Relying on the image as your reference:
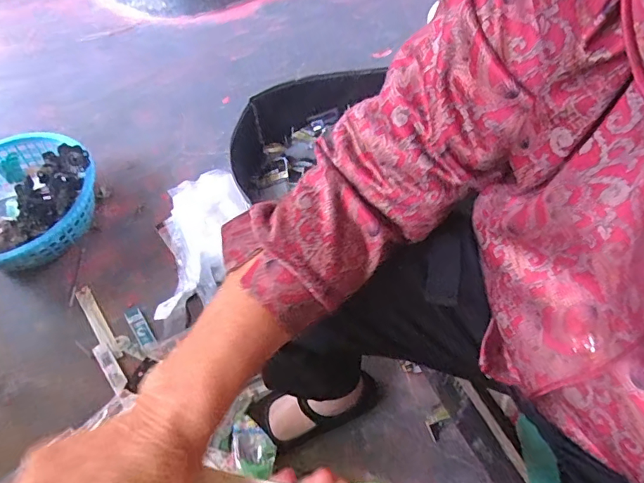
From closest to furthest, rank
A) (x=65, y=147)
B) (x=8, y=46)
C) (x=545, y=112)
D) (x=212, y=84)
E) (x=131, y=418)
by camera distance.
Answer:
1. (x=545, y=112)
2. (x=131, y=418)
3. (x=65, y=147)
4. (x=212, y=84)
5. (x=8, y=46)

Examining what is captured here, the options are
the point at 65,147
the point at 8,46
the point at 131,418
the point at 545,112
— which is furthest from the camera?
the point at 8,46

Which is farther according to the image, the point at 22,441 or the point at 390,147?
the point at 22,441

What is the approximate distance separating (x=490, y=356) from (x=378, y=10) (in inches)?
50.36

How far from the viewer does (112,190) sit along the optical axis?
1.01 m

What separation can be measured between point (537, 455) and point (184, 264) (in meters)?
0.67

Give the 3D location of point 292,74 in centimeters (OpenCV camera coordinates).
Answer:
(-8.0, -44.1, 121.6)

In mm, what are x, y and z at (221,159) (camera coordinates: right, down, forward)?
(-232, -189, 1051)

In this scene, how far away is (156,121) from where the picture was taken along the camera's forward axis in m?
1.17

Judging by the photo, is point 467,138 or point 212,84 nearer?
point 467,138

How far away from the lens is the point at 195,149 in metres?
1.10

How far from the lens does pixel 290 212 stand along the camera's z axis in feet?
0.98

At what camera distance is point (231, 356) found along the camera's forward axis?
10.08 inches

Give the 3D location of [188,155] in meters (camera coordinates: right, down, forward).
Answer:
(-0.317, -0.204, 1.088)

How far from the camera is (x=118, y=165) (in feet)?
3.47

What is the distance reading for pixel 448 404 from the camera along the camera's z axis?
651 millimetres

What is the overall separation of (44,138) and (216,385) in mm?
956

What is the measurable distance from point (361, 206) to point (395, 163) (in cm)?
3.7

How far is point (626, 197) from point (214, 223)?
775 mm

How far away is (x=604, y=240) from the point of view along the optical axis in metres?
0.22

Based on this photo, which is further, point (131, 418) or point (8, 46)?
point (8, 46)

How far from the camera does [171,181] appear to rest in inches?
40.79

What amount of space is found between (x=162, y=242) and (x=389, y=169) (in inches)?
29.62
